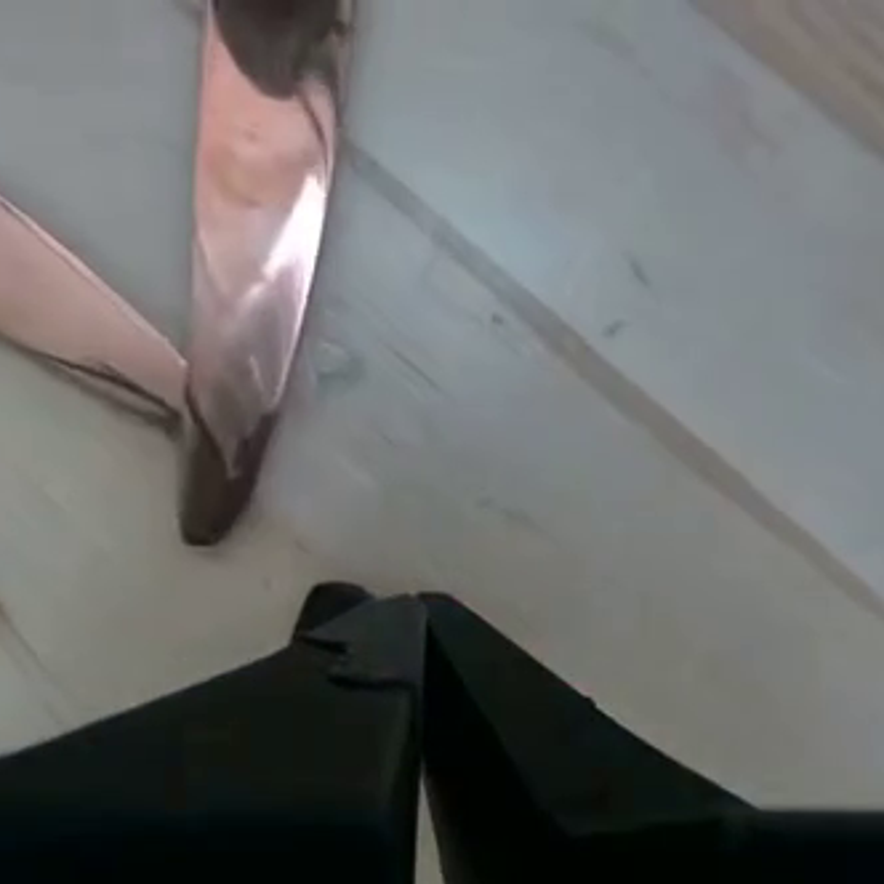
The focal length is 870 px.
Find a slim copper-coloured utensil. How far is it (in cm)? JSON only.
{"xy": [267, 155], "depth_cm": 11.3}
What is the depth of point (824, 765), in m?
0.111
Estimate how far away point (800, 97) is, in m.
0.113
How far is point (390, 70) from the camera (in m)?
0.113
